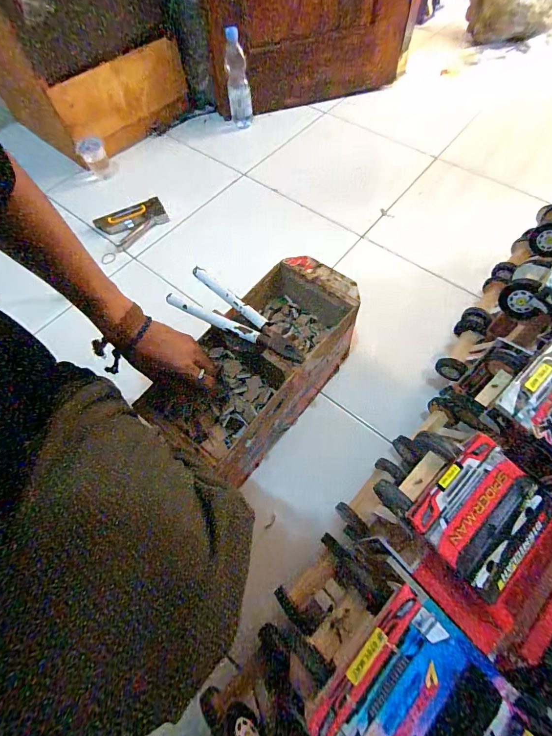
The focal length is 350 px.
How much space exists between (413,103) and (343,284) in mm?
1071

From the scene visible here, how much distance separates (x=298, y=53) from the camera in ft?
3.078

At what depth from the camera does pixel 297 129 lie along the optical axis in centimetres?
101.3

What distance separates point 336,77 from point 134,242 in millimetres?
814

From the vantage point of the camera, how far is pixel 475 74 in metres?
1.154

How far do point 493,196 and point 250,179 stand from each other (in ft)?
2.139

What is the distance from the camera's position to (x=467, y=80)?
3.743 feet

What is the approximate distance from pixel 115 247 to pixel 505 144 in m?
1.517

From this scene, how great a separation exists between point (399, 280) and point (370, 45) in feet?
2.439

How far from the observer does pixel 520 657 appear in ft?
0.926

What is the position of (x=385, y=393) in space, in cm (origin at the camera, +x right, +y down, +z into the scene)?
(26.1, 5.9, 82.2)

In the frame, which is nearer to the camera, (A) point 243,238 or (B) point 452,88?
(A) point 243,238

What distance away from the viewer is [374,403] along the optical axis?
0.823 metres

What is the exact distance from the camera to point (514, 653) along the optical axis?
0.286m

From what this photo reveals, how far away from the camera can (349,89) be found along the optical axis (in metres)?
1.070

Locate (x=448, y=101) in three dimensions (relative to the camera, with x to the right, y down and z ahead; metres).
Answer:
(0.619, -0.955, 1.170)

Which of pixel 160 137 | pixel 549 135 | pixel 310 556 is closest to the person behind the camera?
pixel 310 556

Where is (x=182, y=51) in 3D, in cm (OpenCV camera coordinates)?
(-25.8, -87.5, 92.6)

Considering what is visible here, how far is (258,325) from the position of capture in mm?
478

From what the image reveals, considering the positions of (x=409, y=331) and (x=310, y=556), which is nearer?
(x=310, y=556)

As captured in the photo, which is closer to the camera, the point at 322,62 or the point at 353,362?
the point at 353,362

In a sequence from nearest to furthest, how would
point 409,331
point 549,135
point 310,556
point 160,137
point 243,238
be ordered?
point 310,556, point 409,331, point 243,238, point 160,137, point 549,135

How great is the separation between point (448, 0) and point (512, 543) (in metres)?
2.088
